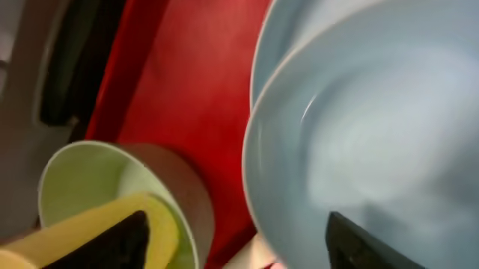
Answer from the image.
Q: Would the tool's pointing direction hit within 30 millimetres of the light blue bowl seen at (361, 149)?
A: no
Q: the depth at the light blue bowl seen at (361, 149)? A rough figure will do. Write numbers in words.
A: one hundred twenty-two millimetres
